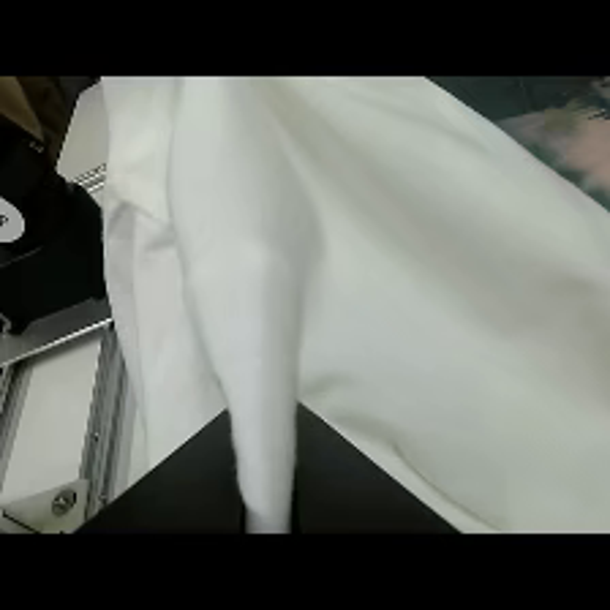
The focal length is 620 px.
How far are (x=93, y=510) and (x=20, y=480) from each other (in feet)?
0.33

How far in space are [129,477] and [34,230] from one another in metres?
0.24

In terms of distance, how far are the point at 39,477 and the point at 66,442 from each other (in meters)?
0.04

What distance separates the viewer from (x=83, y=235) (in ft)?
1.92

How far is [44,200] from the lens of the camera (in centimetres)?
56.2

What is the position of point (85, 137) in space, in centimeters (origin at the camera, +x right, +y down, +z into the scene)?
(-26.9, -30.5, 94.7)

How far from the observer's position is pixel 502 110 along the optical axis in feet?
1.76

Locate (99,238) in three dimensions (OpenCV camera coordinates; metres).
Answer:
(-0.158, -0.097, 0.602)

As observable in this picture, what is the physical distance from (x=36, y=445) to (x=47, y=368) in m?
0.09

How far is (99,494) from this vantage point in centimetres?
47.0

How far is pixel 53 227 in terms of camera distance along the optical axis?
567 mm

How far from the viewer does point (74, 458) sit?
1.662 feet

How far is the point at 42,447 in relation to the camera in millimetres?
534

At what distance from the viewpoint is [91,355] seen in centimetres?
57.9

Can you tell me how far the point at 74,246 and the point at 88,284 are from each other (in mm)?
39

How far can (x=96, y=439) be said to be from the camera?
51.1 centimetres

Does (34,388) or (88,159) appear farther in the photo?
(88,159)

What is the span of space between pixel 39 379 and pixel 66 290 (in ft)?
0.29

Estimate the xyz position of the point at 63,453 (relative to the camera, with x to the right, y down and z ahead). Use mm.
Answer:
(-165, 95, 517)

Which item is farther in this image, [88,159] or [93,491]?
[88,159]
